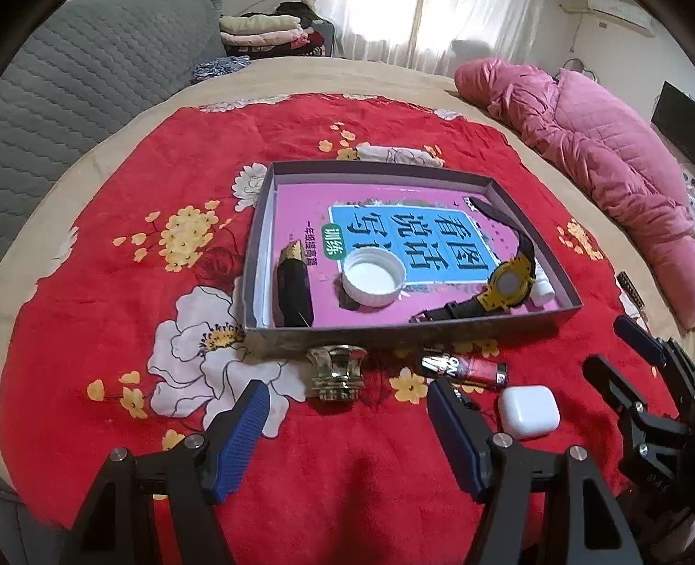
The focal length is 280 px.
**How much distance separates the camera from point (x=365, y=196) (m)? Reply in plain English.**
Its depth is about 0.319 metres.

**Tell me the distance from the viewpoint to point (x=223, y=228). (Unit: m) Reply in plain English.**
It's 0.254 metres away.

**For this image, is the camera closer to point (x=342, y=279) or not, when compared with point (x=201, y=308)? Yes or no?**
no

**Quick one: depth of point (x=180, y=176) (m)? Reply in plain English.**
Roughly 0.320 metres from the viewpoint.

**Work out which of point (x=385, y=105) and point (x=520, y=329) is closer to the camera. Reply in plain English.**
That would be point (x=520, y=329).

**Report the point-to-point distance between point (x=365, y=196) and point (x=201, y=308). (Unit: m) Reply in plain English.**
approx 0.218 metres

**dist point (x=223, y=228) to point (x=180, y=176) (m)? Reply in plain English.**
Around 0.159 metres.

